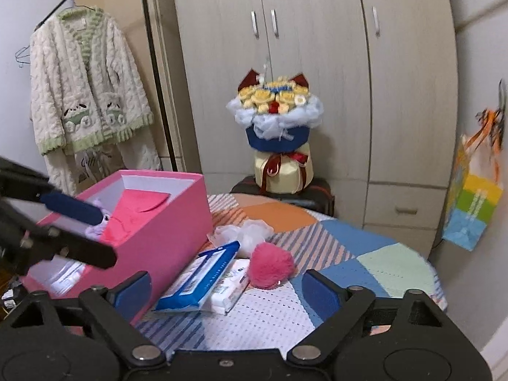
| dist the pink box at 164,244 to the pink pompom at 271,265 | 14.4 centimeters |
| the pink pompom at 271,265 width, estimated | 5.6 centimeters |
